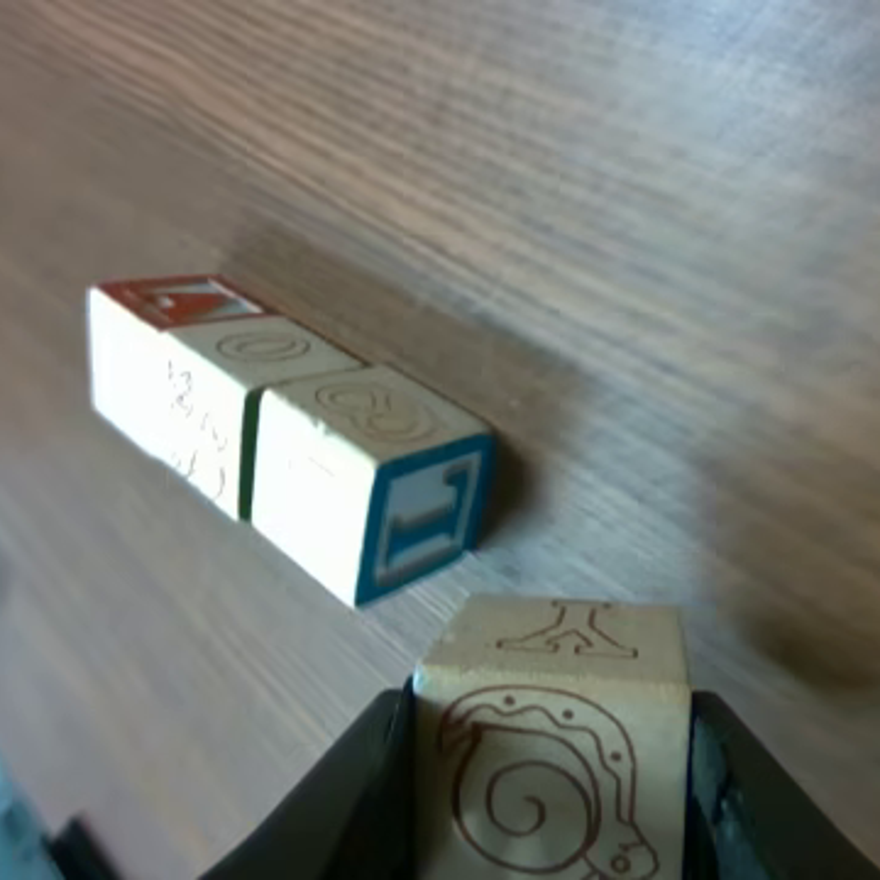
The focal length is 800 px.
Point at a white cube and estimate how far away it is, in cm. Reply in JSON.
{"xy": [372, 451], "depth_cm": 12.7}
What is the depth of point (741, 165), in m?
0.108
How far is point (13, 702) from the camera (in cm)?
40.5
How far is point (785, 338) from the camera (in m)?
0.110
